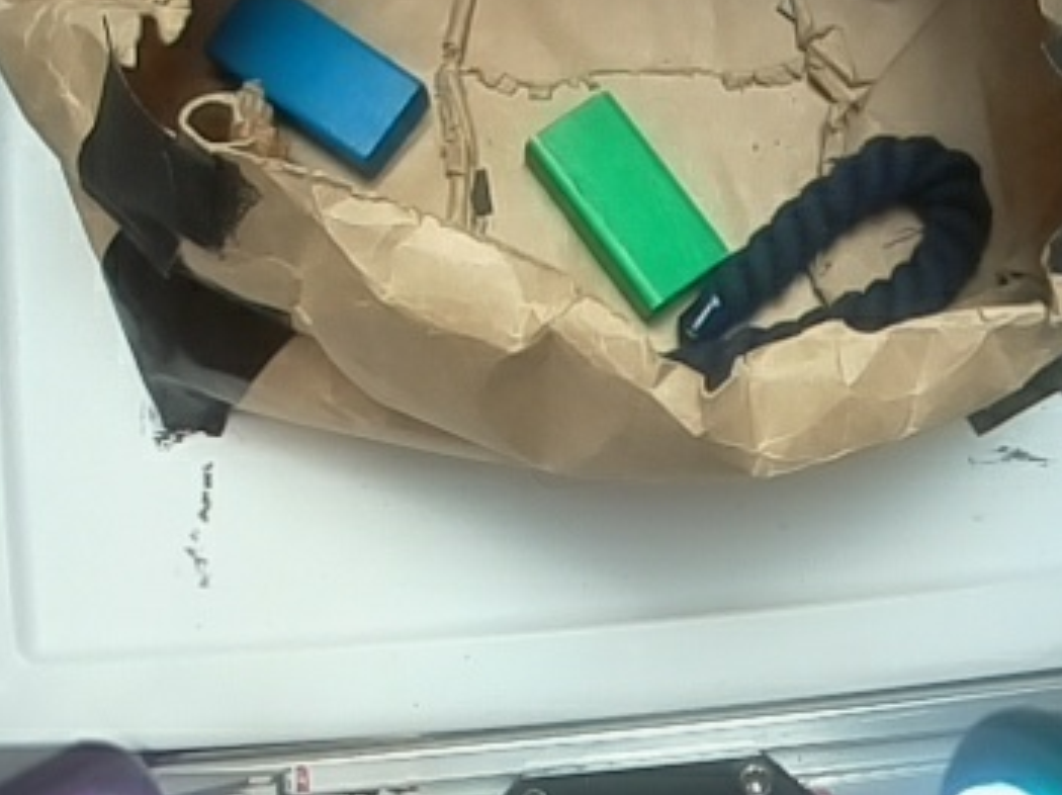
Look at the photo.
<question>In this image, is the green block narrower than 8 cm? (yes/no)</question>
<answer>yes</answer>
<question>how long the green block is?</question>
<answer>around 6.5 cm</answer>
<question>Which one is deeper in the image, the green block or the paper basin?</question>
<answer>the green block</answer>
